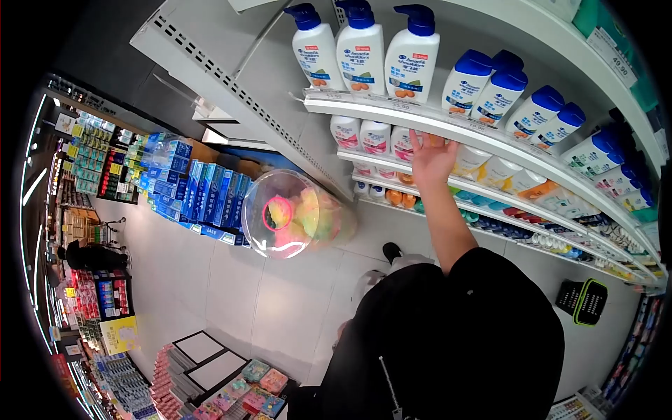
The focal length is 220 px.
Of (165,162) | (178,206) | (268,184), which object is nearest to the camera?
(165,162)

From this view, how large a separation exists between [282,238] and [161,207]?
0.584 m

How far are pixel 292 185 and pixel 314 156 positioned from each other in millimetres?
436

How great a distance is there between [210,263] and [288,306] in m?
0.830

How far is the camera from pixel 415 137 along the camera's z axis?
17.63 inches

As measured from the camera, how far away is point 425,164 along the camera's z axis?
407mm

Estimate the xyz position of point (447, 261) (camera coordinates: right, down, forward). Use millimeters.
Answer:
(206, 96, 395)

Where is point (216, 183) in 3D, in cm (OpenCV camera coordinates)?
(-47.9, -11.5, 68.8)

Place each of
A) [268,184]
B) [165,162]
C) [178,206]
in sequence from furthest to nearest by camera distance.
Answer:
[268,184]
[178,206]
[165,162]

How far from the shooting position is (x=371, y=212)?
4.605 ft

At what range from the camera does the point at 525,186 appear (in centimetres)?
47.7

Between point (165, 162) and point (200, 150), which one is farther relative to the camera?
point (200, 150)

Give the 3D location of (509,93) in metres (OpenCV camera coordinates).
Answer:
(0.249, -0.184, 0.218)

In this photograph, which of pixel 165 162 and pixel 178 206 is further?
pixel 178 206

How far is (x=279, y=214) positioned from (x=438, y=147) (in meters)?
0.641

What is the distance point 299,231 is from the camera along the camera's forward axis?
818 millimetres

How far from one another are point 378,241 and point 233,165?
98.4 cm

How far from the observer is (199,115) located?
1.694 feet

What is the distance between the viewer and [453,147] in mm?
383

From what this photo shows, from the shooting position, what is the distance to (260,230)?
0.889 metres

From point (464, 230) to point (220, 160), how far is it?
3.219ft

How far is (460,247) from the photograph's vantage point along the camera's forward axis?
0.378 meters
